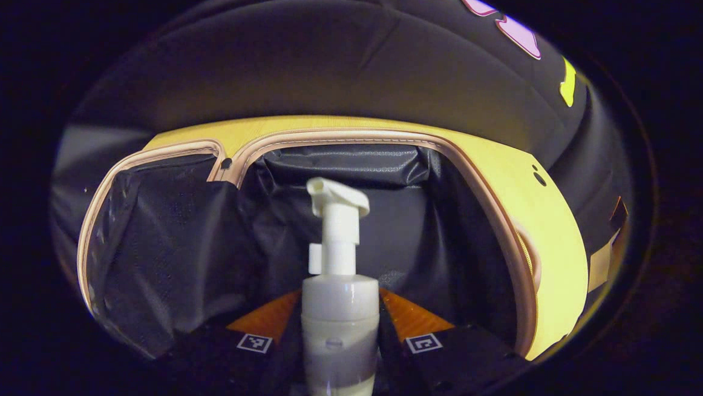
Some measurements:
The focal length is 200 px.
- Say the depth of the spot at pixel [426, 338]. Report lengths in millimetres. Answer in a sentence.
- Seen from the camera, the spot at pixel [426, 338] lies at a depth of 62 mm.
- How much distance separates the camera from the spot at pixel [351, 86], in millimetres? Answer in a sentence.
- The image puts the spot at pixel [351, 86] at a depth of 246 mm.
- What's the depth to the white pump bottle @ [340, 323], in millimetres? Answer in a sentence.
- The distance from the camera to the white pump bottle @ [340, 323] is 80 mm.
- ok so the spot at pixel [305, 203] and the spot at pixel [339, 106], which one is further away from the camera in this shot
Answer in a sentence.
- Comparing how far the spot at pixel [305, 203] and the spot at pixel [339, 106] are from the camera, the farther is the spot at pixel [339, 106].
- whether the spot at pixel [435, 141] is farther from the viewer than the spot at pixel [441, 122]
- no
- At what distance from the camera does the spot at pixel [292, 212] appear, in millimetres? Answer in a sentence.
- The spot at pixel [292, 212] appears at a camera distance of 191 mm.
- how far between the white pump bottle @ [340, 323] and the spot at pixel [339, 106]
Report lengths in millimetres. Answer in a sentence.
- From the white pump bottle @ [340, 323] to the spot at pixel [339, 106] it is 316 mm.
